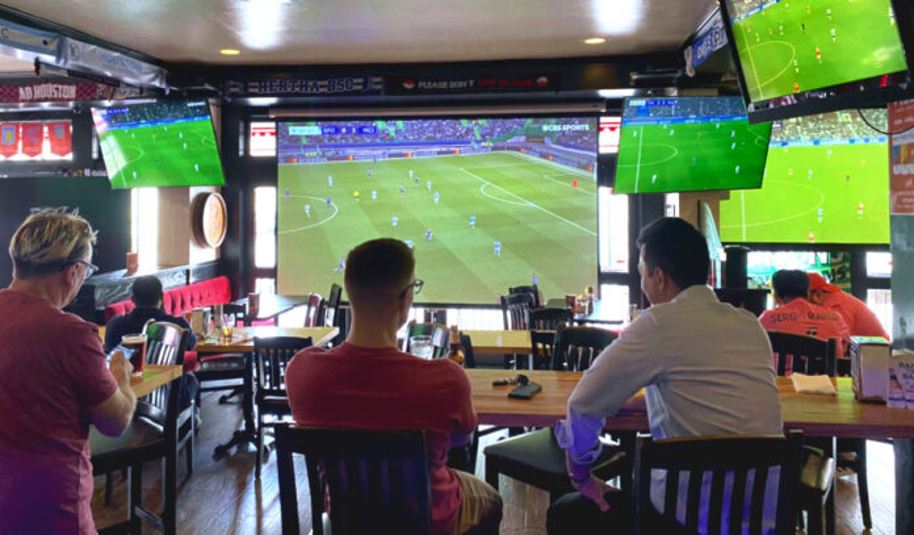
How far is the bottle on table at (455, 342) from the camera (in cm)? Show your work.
Endpoints: (453, 325), (459, 364)
Real span ≈ 22.5 cm
Span in the image = √((459 - 453)² + (364 - 325)²) = 39 px
Focal length ≈ 660 px
Depth = focal length × real span / span in the image = 660 × 22.5 / 39 = 380.8 cm
